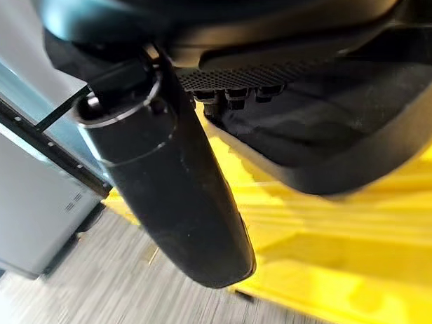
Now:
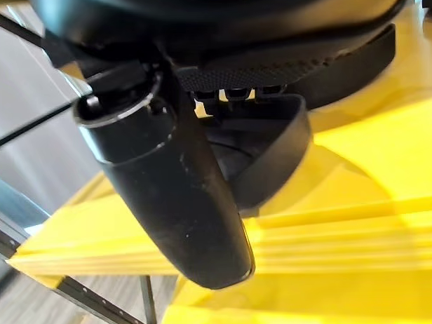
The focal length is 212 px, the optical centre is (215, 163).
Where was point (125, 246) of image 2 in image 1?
hidden
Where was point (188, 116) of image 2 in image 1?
on the gripper
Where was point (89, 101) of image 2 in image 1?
on the gripper
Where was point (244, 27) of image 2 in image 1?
on the gripper
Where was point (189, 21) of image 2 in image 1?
on the gripper
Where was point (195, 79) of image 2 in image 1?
on the gripper
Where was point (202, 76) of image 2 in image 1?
on the gripper
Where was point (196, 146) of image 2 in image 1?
on the gripper
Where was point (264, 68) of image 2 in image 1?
on the gripper
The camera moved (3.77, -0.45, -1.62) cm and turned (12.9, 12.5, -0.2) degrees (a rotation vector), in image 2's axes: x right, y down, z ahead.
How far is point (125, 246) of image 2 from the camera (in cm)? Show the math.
Same point in image 1: hidden, so can't triangulate
Depth ~ 17.8 cm
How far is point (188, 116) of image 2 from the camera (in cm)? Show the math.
Same point in image 1: it moves with the camera, so can't triangulate
Depth ~ 6.2 cm
